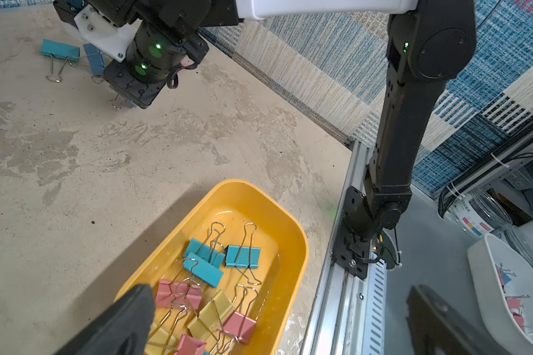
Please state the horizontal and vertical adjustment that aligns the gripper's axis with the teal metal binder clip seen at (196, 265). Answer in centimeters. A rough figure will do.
10 to the left and 17 down
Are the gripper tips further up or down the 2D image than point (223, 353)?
Up.
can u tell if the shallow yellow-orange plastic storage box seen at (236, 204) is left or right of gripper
left
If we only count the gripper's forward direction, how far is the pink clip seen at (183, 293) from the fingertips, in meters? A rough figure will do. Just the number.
0.15
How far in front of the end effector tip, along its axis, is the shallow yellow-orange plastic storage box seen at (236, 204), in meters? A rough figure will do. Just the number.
0.28
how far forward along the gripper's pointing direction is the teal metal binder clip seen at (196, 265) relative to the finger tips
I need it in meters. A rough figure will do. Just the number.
0.16
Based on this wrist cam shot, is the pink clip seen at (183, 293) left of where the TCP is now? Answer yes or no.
Yes.
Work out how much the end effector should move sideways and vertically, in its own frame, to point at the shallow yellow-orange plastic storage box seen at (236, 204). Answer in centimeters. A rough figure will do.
8 to the left and 18 down
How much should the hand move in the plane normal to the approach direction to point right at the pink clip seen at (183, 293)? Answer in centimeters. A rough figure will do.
12 to the left and 20 down
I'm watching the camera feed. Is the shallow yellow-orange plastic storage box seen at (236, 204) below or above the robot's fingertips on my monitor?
Above.
